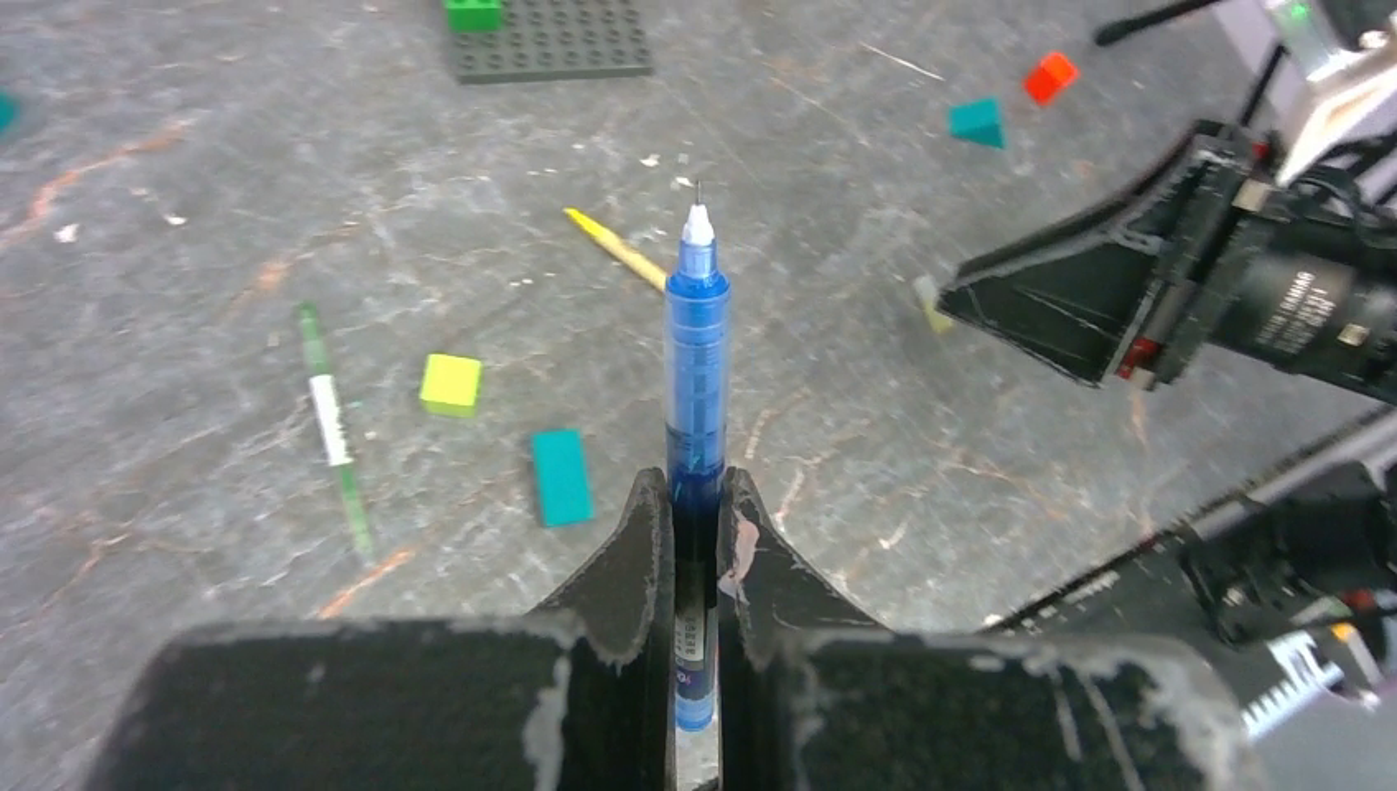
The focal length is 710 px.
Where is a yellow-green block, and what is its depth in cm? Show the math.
Pixel: (453, 371)
Endpoints: (445, 414), (454, 357)
Apparent span = sqrt((454 - 445)**2 + (414 - 357)**2) = 58 px
Physical span ~ 3.0 cm
Distance = focal length * physical span / apparent span = 710 * 3.0 / 58 = 36.7 cm
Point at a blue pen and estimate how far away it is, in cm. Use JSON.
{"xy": [696, 287], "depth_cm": 9.7}
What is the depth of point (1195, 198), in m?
0.247
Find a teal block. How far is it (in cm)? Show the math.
Pixel: (560, 468)
Endpoints: (555, 430), (568, 523)
Apparent span = sqrt((568 - 555)**2 + (523 - 430)**2) = 94 px
Physical span ~ 5.0 cm
Distance = focal length * physical span / apparent span = 710 * 5.0 / 94 = 37.8 cm
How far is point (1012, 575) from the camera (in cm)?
44.0
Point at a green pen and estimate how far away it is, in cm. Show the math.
Pixel: (322, 379)
Endpoints: (302, 304), (363, 557)
Apparent span = sqrt((363 - 302)**2 + (557 - 304)**2) = 260 px
Physical span ~ 13.9 cm
Distance = focal length * physical span / apparent span = 710 * 13.9 / 260 = 38.0 cm
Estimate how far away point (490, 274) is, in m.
0.411
